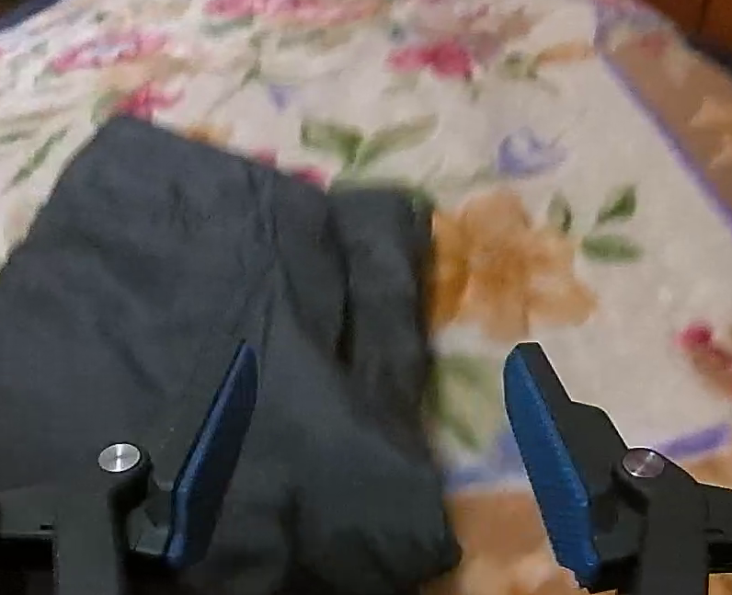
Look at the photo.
- Quick one: how much further out is the point at (704,148) than the point at (624,476)?
1) 39.7 centimeters
2) 66.9 centimeters
- 1
- Please identify which of the point at (290,3) and the point at (687,407) is nearest the camera.
1) the point at (687,407)
2) the point at (290,3)
- 1
- What's the distance to the point at (332,284) from the camera position?
1) 28.6 centimeters
2) 46.5 centimeters
3) 17.6 centimeters
4) 75.4 centimeters
- 1
- Please compare the point at (8,280) and the point at (560,15) and say which is nearer to the camera.
1) the point at (8,280)
2) the point at (560,15)
- 1
